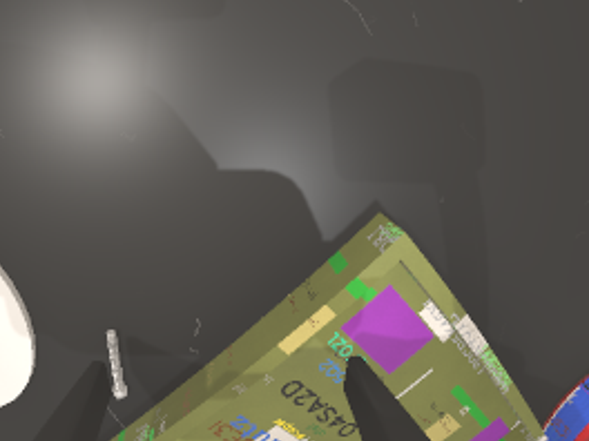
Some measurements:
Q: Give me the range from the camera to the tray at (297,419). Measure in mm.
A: 173mm.
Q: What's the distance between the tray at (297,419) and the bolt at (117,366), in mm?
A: 85mm.
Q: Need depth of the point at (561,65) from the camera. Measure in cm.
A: 15cm.
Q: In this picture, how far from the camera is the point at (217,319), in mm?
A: 154mm.
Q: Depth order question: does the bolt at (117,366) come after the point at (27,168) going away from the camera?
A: Yes.
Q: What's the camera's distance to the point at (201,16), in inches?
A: 5in.
